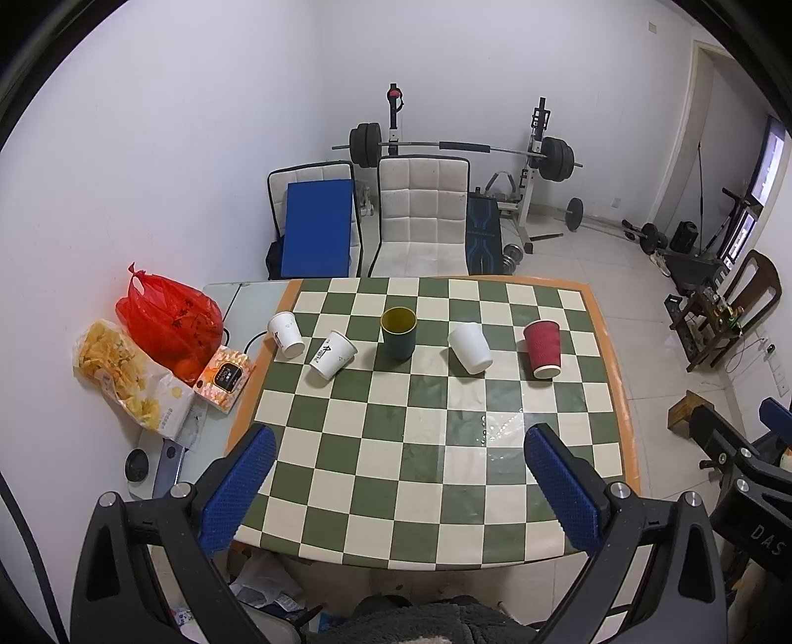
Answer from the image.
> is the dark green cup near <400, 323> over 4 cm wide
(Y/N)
Y
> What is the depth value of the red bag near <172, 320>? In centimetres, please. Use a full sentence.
Along the camera's viewing axis, the red bag near <172, 320> is 54.3 cm out.
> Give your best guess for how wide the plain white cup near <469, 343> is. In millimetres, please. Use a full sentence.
Edge to edge, the plain white cup near <469, 343> spans 67 mm.
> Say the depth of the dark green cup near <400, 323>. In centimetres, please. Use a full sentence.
Looking through the camera, the dark green cup near <400, 323> is about 61.5 cm away.
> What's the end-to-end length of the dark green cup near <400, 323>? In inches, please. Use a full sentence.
The longest visible dimension of the dark green cup near <400, 323> is 4.5 in.
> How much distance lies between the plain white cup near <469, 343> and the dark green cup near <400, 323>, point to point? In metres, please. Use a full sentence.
Between the plain white cup near <469, 343> and the dark green cup near <400, 323>, the distance is 0.144 m.
